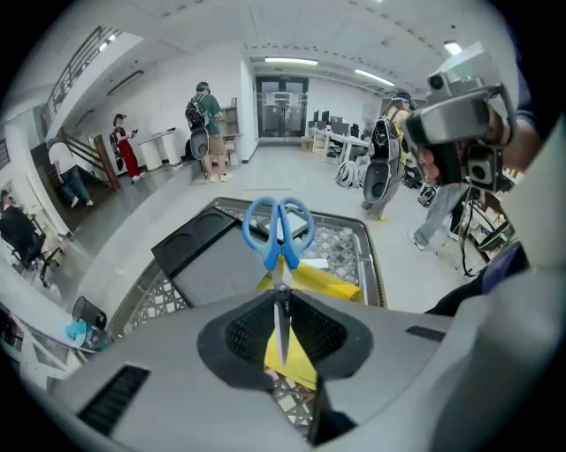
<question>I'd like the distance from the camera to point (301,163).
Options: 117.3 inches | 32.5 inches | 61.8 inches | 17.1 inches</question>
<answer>117.3 inches</answer>
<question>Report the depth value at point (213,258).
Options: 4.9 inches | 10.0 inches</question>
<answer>10.0 inches</answer>
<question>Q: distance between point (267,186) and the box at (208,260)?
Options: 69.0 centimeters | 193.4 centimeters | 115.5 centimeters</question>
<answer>193.4 centimeters</answer>
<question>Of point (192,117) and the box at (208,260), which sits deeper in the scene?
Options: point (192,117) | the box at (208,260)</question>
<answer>point (192,117)</answer>
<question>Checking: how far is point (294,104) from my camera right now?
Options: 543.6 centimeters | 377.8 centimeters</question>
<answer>377.8 centimeters</answer>
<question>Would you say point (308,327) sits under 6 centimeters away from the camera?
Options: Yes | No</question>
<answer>No</answer>
